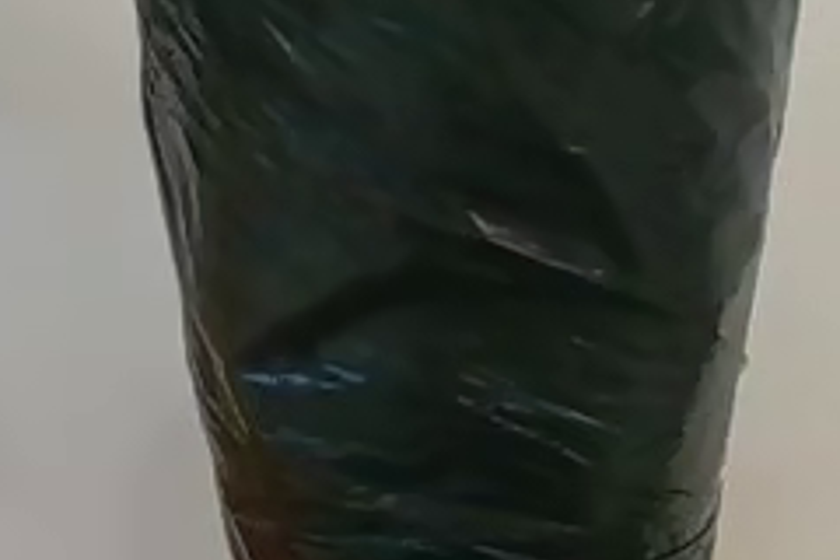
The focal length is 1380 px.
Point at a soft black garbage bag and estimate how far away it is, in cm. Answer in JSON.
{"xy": [467, 1], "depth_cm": 7.9}
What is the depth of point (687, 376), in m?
0.100
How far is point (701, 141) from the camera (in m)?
0.089
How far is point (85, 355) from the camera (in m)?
0.271
